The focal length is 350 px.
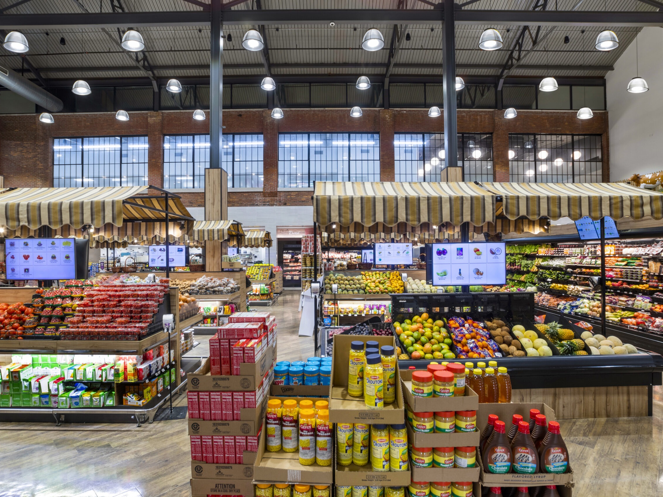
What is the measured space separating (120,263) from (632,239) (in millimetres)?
17201

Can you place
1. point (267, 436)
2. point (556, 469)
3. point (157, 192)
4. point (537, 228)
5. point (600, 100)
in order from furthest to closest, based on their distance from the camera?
point (600, 100) > point (157, 192) > point (537, 228) > point (267, 436) > point (556, 469)

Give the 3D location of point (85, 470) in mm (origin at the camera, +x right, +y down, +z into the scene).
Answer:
(-2030, 1838, 2932)

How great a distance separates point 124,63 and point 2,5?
146 inches

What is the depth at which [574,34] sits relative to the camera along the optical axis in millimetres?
12244

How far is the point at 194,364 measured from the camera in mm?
5273

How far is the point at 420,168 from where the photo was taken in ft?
49.6

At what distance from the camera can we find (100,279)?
23.2 feet

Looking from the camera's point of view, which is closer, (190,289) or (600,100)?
(190,289)

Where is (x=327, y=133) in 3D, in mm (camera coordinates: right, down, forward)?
(-149, -4976, 15153)

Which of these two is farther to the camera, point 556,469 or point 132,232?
point 132,232

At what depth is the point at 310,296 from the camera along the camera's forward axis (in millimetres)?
6819

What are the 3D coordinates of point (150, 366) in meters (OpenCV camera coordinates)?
(-1.99, 1.30, 3.88)

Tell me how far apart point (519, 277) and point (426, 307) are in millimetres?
8175

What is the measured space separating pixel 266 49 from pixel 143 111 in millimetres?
6171

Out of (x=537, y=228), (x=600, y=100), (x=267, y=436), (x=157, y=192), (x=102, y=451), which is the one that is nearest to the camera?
(x=267, y=436)

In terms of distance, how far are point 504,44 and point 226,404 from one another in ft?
50.3

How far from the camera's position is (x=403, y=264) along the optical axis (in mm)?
9145

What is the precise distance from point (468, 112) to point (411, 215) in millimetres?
13227

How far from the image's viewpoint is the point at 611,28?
12610 millimetres

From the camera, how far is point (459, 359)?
338cm

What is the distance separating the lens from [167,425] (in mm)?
3703
